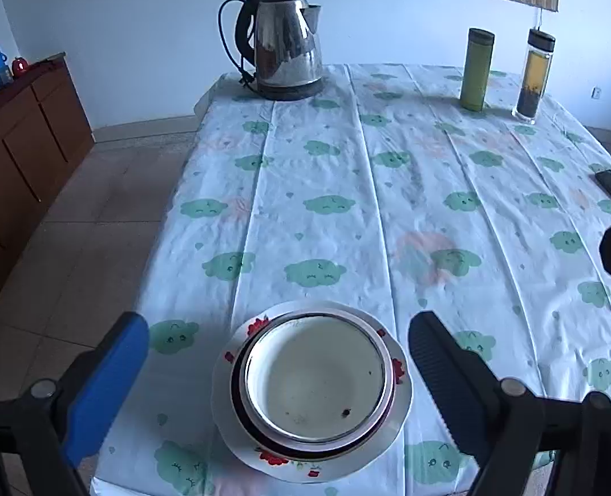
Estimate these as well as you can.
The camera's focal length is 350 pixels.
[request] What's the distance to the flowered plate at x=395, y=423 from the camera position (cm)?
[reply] 26.0
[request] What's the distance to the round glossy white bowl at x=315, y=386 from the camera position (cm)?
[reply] 28.9
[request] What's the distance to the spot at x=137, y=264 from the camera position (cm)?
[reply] 148.3
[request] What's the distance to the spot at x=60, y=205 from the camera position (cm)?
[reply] 178.2
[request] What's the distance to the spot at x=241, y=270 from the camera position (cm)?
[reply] 42.6
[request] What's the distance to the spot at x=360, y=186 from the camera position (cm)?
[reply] 52.3
